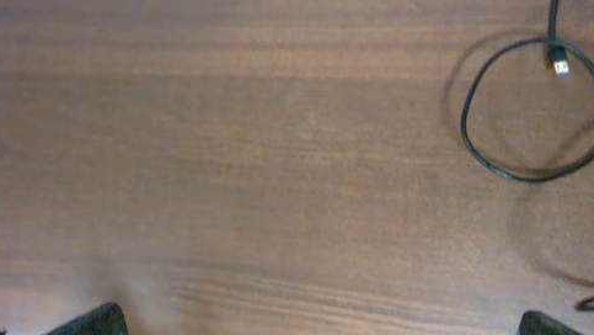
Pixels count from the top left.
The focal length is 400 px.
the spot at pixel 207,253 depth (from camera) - 18 in
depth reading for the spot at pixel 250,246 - 18 in
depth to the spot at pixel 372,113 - 18 in
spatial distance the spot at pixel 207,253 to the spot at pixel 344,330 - 7 in
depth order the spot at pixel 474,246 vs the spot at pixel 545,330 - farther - The spot at pixel 474,246
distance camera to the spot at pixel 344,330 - 16 in
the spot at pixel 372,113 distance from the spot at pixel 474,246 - 7 in
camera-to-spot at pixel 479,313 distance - 15 in
